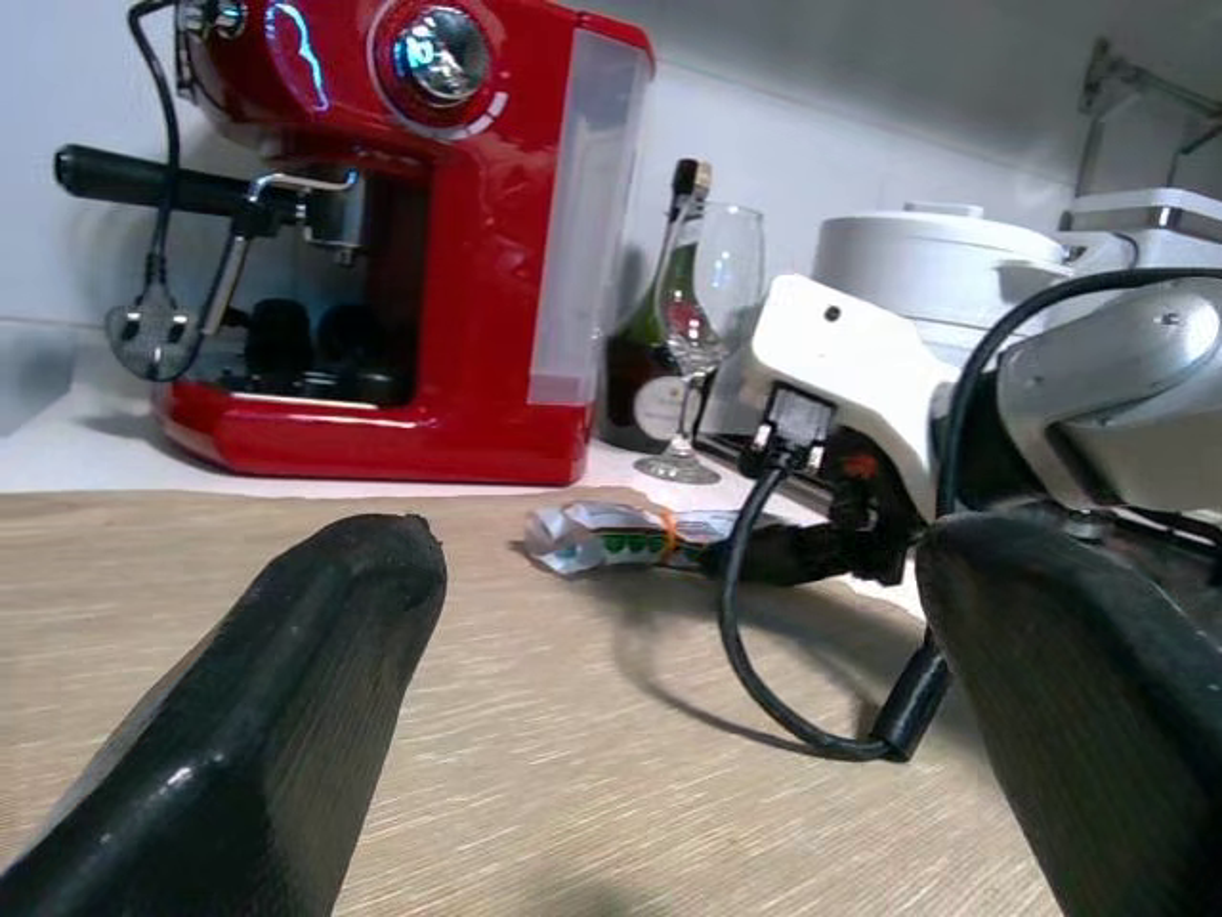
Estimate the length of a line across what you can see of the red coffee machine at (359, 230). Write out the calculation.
Physical span ≈ 26.2 cm
Endpoints: (172, 198), (612, 275)
Apparent span = √((612 − 172)² + (275 − 198)²) = 447 px
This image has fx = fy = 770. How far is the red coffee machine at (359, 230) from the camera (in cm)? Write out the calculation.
Depth = focal length × physical span ÷ apparent span = 770 × 26.2 ÷ 447 = 45.1 cm
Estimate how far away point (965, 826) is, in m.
0.207
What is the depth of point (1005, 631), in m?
0.082
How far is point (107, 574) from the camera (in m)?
0.266
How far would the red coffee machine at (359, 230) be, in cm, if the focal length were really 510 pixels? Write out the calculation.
Depth = focal length × physical span ÷ apparent span = 510 × 26.2 ÷ 447 = 29.9 cm
